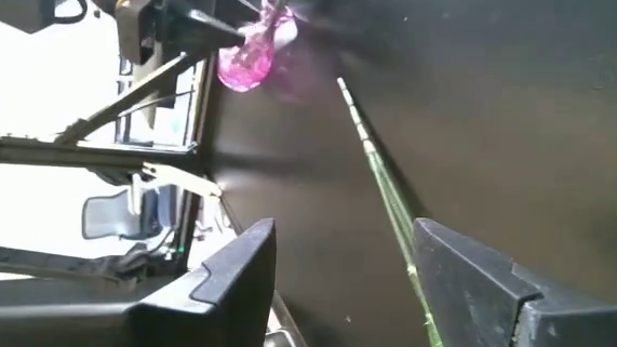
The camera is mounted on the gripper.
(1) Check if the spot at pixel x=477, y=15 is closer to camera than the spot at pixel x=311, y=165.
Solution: Yep.
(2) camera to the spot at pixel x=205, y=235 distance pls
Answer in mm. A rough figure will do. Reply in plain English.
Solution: Around 668 millimeters.
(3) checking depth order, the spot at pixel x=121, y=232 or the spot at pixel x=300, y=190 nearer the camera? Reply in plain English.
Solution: The spot at pixel x=300, y=190 is nearer.
